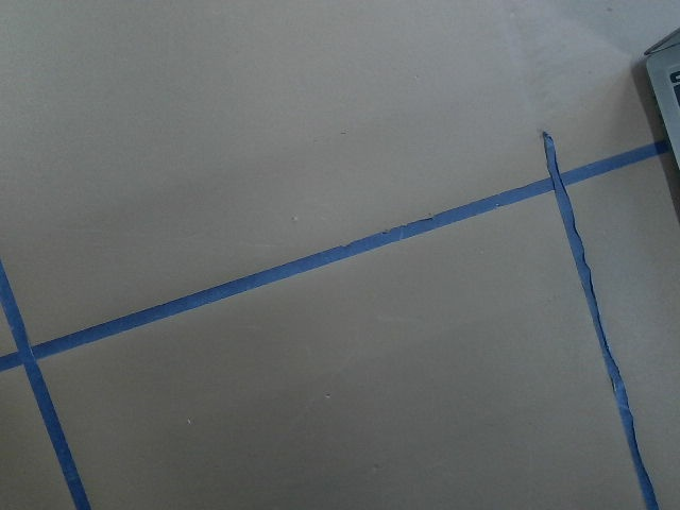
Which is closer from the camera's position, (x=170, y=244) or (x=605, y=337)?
(x=170, y=244)

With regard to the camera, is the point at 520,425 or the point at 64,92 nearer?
the point at 64,92

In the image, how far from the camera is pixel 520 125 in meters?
0.368

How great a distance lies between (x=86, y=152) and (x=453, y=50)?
27.3cm

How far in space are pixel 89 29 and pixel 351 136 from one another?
0.648 feet

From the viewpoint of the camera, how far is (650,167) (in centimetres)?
37.5

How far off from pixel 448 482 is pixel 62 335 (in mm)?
302

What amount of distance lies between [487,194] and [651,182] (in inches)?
5.08

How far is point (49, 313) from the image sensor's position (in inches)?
13.72

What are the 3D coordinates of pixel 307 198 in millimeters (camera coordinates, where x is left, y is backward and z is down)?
(24, -359, -43)

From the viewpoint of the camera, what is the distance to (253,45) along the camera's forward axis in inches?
13.91

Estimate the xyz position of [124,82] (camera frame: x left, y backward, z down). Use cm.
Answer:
(15.2, -34.8, -12.4)

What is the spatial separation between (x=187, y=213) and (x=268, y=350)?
0.114m

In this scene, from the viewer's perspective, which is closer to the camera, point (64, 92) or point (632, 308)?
point (64, 92)

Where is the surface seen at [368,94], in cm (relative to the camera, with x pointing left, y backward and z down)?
(-2.0, -36.0, -11.9)

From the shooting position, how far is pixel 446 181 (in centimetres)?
36.5

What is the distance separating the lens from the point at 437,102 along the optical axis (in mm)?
364

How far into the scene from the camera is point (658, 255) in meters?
0.378

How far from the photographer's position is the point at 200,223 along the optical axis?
0.354 metres

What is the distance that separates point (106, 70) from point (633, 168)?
39.3cm

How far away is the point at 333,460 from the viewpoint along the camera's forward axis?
365 millimetres
